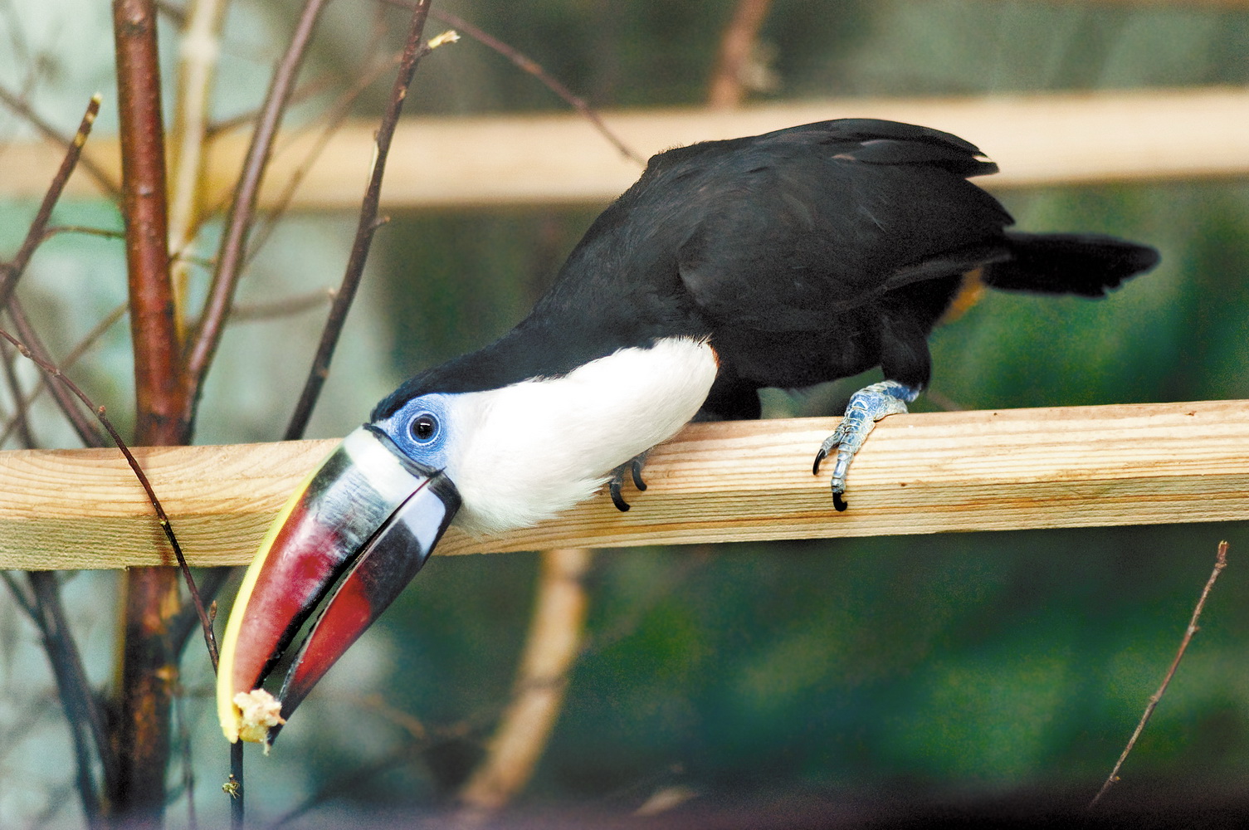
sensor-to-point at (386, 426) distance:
0.56 metres
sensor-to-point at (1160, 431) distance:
0.57 metres
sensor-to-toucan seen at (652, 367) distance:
0.58 metres
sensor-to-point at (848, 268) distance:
0.64 metres
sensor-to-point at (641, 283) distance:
0.62 metres
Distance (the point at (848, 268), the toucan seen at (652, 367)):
0.13 metres
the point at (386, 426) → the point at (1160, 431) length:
0.35 metres
